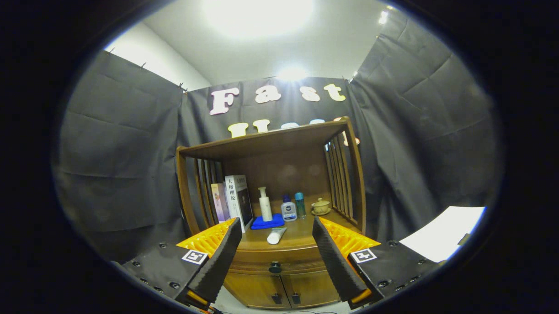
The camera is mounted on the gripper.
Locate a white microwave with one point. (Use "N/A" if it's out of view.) N/A
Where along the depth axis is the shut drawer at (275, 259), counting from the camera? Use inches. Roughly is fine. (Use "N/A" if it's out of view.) 13 inches
